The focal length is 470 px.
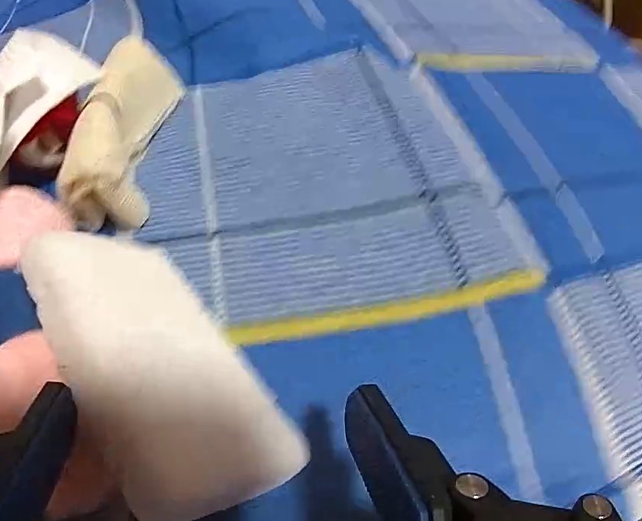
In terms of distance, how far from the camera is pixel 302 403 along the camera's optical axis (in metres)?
0.150

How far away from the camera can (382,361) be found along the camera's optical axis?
160 mm

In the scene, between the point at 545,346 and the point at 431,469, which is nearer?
the point at 431,469

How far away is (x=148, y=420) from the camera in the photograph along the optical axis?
108mm

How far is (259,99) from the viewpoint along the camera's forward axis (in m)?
0.237

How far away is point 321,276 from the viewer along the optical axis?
0.178 metres

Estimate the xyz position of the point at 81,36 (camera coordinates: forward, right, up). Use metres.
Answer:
(0.286, -0.168, 0.169)

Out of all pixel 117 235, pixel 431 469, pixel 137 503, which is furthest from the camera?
pixel 117 235

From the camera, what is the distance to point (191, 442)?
4.36 inches

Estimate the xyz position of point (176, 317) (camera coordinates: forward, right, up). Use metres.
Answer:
(0.135, -0.043, -0.017)

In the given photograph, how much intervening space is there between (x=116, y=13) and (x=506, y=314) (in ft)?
1.062

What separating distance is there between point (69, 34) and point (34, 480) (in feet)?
1.097

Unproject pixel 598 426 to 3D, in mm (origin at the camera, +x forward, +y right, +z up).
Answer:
(148, 109, -60)

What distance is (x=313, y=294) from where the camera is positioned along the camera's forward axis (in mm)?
174

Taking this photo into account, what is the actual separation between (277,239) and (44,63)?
134 millimetres

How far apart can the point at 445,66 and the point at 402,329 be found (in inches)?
7.17

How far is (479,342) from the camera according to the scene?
6.52 inches

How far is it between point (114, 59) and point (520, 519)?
0.769 ft

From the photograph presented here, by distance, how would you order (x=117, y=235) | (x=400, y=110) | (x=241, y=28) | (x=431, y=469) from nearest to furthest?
(x=431, y=469), (x=117, y=235), (x=400, y=110), (x=241, y=28)

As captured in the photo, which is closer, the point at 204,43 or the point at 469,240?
the point at 469,240

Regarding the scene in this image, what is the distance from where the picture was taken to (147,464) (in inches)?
4.14

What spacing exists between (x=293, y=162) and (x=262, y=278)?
0.205 feet

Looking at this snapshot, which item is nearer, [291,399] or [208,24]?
[291,399]
